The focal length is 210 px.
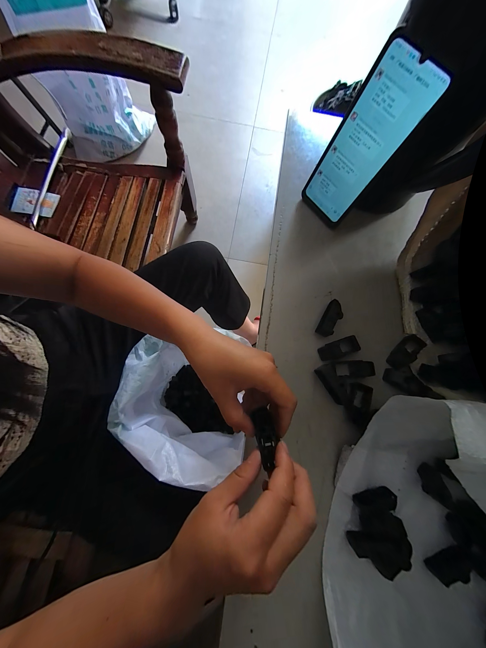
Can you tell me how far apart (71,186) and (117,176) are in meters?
0.151

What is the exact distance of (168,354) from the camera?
0.484m

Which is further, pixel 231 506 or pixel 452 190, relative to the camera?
pixel 452 190

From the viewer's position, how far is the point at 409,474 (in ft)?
0.818

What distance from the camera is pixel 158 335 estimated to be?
0.242m

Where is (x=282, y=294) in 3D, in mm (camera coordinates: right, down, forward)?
(57, -42, 298)

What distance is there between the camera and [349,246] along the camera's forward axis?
322 millimetres

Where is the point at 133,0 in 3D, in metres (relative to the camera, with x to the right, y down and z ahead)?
(-0.734, -2.161, 1.392)

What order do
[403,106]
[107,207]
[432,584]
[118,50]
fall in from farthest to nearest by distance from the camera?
[107,207]
[118,50]
[432,584]
[403,106]

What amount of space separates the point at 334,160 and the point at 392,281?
0.616 ft

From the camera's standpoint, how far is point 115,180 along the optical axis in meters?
0.655

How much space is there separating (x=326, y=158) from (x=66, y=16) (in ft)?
3.598

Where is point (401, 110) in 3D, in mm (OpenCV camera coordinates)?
(162, -217, 212)

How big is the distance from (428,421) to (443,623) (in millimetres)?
218

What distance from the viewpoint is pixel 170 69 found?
0.446 metres

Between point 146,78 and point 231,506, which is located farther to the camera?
point 146,78

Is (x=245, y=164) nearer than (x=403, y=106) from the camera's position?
No

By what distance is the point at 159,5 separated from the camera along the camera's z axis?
53.30 inches

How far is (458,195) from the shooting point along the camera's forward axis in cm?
26.6

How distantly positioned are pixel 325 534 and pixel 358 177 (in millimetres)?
428

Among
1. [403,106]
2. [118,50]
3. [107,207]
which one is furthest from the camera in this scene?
[107,207]

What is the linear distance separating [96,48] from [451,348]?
87.7 centimetres

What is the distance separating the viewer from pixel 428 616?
0.721 ft
